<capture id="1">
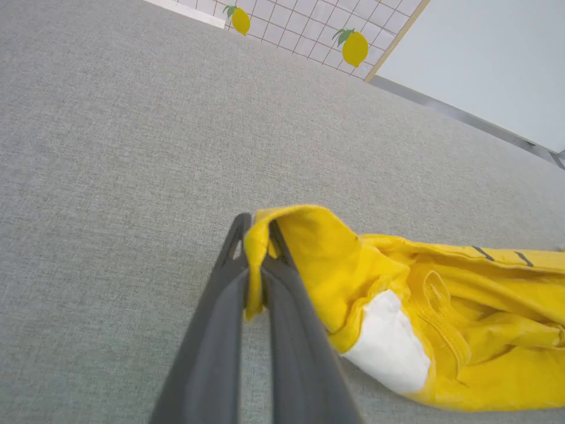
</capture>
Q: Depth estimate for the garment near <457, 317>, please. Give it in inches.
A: 9.2 inches
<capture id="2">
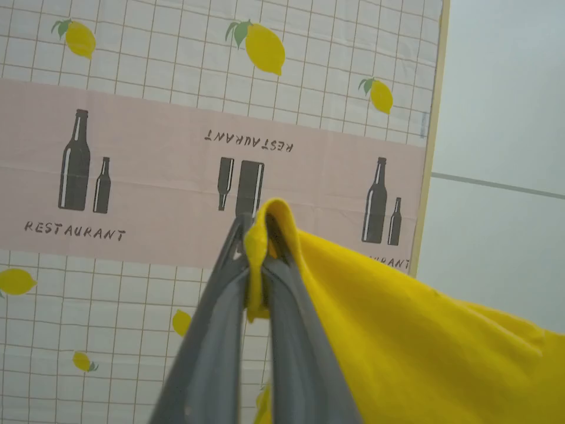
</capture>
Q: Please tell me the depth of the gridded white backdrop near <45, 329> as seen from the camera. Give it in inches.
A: 18.6 inches
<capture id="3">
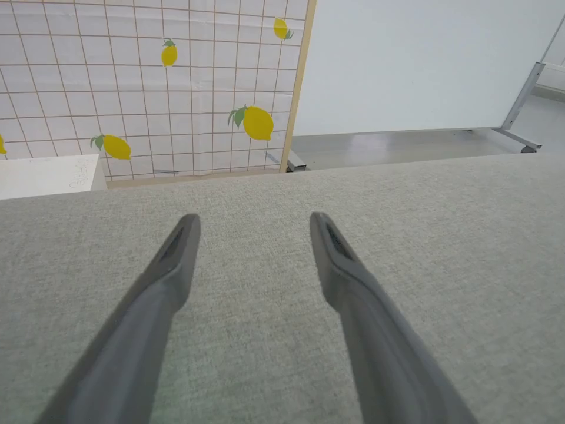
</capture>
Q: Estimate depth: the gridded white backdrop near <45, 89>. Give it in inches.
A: 18.9 inches
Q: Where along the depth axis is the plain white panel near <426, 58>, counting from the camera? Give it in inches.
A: 39.9 inches
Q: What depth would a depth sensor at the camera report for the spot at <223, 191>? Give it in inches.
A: 7.8 inches
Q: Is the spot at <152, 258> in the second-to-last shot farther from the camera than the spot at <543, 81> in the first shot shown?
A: no
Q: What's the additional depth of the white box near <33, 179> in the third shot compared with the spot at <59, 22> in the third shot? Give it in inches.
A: 2.6 inches
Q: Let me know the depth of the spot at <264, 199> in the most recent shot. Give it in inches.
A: 7.6 inches
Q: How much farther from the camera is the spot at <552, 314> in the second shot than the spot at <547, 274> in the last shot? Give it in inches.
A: 34.2 inches
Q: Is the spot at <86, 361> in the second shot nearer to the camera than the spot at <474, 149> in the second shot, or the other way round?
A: the spot at <86, 361> in the second shot
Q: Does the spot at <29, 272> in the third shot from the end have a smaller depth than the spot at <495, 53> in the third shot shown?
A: yes
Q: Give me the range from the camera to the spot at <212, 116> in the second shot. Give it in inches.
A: 20.6 inches
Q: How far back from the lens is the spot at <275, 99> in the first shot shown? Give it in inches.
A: 11.4 inches
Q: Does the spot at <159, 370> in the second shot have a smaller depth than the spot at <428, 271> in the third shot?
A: no
